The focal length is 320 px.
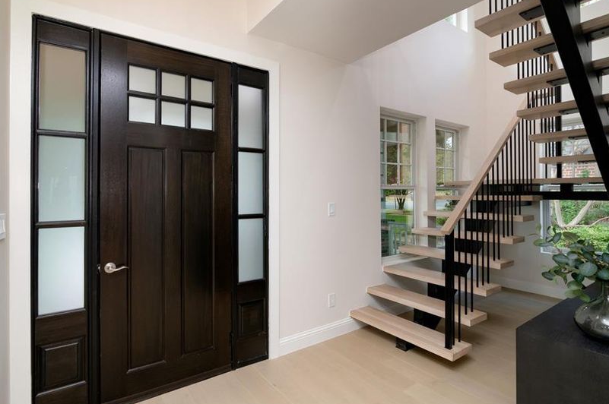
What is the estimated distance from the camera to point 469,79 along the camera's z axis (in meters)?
4.68

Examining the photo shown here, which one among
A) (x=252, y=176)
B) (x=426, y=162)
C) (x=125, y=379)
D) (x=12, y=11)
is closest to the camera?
(x=12, y=11)

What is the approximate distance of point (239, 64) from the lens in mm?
2449

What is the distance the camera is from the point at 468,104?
4.64m

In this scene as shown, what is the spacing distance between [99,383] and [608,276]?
9.19ft

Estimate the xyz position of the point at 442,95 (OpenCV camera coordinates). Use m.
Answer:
(1.80, -1.40, 4.22)

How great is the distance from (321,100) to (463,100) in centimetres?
265

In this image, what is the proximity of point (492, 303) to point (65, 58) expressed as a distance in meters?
5.01

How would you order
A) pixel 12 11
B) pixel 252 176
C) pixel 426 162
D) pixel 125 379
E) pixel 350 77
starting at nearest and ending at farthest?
pixel 12 11
pixel 125 379
pixel 252 176
pixel 350 77
pixel 426 162

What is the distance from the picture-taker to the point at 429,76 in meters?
4.06

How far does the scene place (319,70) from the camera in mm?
2948

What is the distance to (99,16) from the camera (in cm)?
187

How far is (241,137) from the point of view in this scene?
2501 millimetres

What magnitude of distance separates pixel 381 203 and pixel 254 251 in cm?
167

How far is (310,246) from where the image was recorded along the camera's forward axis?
291 cm

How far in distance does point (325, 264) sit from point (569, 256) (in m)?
1.80

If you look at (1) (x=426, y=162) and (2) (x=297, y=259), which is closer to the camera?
(2) (x=297, y=259)

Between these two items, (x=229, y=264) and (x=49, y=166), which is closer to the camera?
(x=49, y=166)

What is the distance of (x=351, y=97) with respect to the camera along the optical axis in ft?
10.5

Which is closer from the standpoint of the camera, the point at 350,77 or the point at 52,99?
the point at 52,99

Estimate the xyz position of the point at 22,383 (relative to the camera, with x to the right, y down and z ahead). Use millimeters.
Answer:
(-1558, 1000, 1701)

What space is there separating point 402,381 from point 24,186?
277cm

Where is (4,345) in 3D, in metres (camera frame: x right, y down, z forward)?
(-1.55, 0.74, 1.59)
